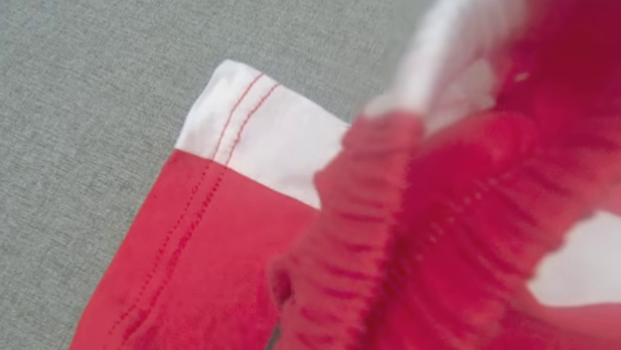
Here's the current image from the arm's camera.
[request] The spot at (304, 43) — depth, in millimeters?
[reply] Estimated at 209 millimeters.
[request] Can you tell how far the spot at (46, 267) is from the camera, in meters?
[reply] 0.166 meters from the camera.
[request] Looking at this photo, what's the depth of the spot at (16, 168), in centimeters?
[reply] Looks like 18.4 centimeters.
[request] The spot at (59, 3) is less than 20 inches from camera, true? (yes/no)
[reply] yes
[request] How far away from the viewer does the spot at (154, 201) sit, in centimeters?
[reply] Roughly 16.9 centimeters from the viewpoint.
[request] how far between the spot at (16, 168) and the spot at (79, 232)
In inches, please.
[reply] The distance is about 1.5 inches.
